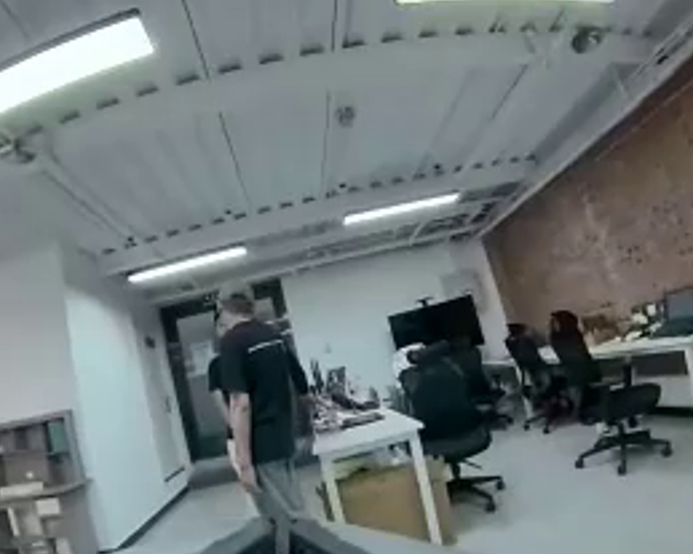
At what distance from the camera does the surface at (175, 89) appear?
Its depth is about 2.21 metres.
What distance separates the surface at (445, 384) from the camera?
That's 3.14 metres.
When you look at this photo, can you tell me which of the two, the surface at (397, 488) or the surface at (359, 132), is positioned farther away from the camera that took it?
That would be the surface at (359, 132).
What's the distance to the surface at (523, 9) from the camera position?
It's about 2.39 metres away.
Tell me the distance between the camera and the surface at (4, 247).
Around 3.07 metres.
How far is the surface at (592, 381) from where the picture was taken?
The depth is 2.90 metres.
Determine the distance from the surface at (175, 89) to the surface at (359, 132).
About 1.64 metres.
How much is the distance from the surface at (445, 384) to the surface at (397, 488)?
Best guess: 1.17 metres.
